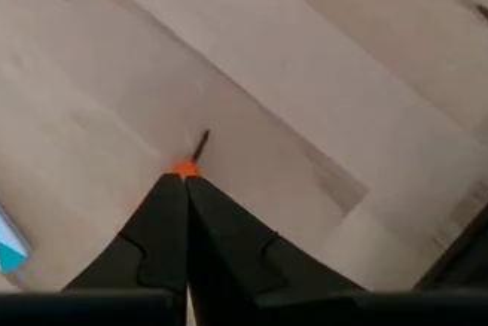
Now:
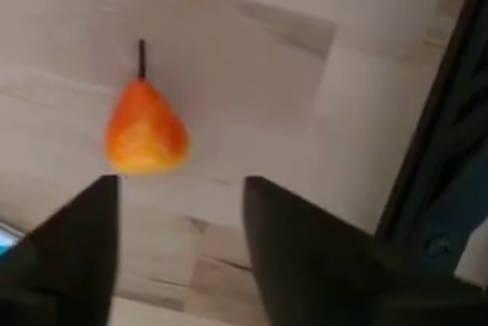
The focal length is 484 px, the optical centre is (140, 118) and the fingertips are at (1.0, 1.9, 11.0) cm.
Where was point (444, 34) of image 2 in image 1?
[448, 238]
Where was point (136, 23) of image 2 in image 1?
[209, 115]
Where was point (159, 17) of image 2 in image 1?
[232, 120]
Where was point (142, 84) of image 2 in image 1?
[192, 165]
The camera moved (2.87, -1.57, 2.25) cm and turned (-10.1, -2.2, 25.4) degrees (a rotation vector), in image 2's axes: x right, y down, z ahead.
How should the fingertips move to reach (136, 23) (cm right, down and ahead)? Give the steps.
Match in image 1: (209, 115)
Lens distortion: small
With the camera's turn undone = (209, 115) rotated by (10.1, 2.2, -25.4) degrees = (202, -3)
Parallax in x = 202 − 136 = 66 px
Pixels from centre = 202 − 140 = 62 px
Depth = (focal length × move right − pixels from centre × move ahead) ÷ parallax = (484 × 2.87 − 62 × 2.25) ÷ 66 = (1389.08 − 139.5) ÷ 66 = 1249.58 ÷ 66 = 18.9 cm
Right of the camera = (x − centre x) × depth ÷ focal length = (136 − 140) × 18.9 ÷ 484 = -0.2 cm
Down from the camera = (y − centre y) × depth ÷ focal length = (23 − 118) × 18.9 ÷ 484 = -3.7 cm
From the fingertips = (right, down, depth) − fingertips = (-0.2, -3.7, 18.9) − (1.0, 1.9, 11.0) = (-1.2, -5.6, 7.9) cm
Between the fingers? no
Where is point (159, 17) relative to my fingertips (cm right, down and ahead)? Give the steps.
Match in image 1: (232, 120)
Lens distortion: small
With the camera's turn undone = (232, 120) rotated by (10.1, 2.2, -25.4) degrees = (226, -9)
Parallax in x = 226 − 159 = 67 px
Pixels from centre = 226 − 140 = 86 px
Depth = (focal length × move right − pixels from centre × move ahead) ÷ parallax = (484 × 2.87 − 86 × 2.25) ÷ 67 = (1389.08 − 193.5) ÷ 67 = 1195.58 ÷ 67 = 17.8 cm
Right of the camera = (x − centre x) × depth ÷ focal length = (159 − 140) × 17.8 ÷ 484 = 0.7 cm
Down from the camera = (y − centre y) × depth ÷ focal length = (17 − 118) × 17.8 ÷ 484 = -3.7 cm
From the fingertips = (right, down, depth) − fingertips = (0.7, -3.7, 17.8) − (1.0, 1.9, 11.0) = (-0.3, -5.6, 6.8) cm
Between the fingers? no
